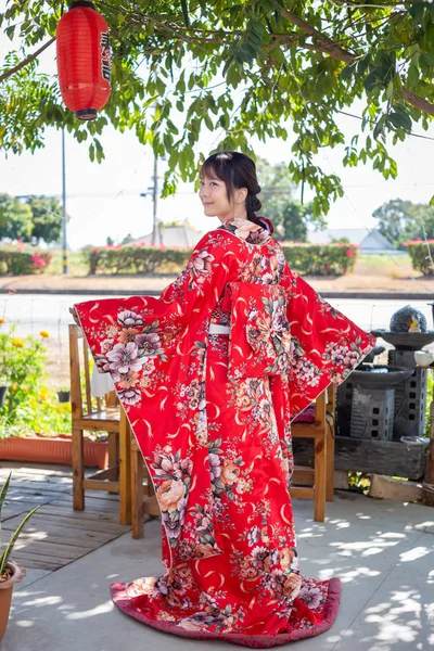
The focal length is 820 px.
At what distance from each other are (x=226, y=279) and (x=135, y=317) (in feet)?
1.19

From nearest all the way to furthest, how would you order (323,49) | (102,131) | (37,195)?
1. (323,49)
2. (102,131)
3. (37,195)

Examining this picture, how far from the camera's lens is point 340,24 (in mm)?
3748

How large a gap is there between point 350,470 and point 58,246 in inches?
1301

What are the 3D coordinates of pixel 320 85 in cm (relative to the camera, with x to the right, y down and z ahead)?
(52, -121, 412)

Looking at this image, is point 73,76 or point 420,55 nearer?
point 420,55

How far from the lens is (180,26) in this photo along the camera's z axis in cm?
423

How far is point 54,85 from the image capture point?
5141 millimetres

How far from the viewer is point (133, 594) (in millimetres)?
2816

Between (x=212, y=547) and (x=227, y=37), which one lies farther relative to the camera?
(x=227, y=37)

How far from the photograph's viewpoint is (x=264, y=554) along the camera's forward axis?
2.74 metres

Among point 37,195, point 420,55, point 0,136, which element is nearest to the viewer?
point 420,55

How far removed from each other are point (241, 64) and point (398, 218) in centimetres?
3221

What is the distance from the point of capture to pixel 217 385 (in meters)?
2.77

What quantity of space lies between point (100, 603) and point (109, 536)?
2.40ft

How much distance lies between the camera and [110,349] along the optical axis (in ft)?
9.49

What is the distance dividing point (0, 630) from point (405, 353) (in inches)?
107

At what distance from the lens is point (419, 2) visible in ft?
6.64

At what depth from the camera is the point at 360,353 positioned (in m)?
3.23

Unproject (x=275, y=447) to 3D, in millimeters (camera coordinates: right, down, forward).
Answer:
(199, 418, 2811)

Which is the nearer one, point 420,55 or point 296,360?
point 420,55

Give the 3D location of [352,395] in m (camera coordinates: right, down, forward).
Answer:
(0.71, 0.37, 4.32)

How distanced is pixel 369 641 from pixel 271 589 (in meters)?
0.36
